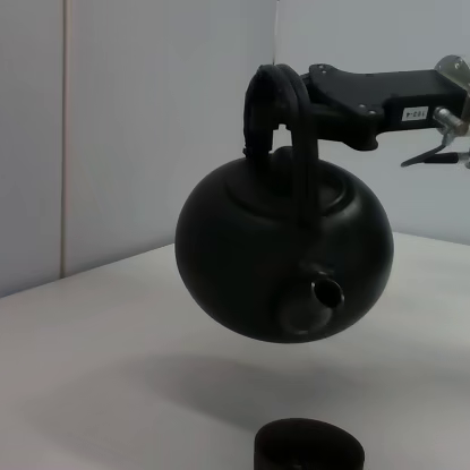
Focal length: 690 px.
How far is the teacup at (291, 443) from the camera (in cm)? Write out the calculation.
Actual size ≈ 5.1 cm
Endpoints: (254, 443), (359, 443)
Size in pixels = 359 − 254 = 105 px
Distance from the camera = focal length × actual size ÷ size in pixels = 690 × 5.1 ÷ 105 = 33.5 cm
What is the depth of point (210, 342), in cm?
51.0
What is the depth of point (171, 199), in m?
0.779
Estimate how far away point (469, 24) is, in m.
0.812
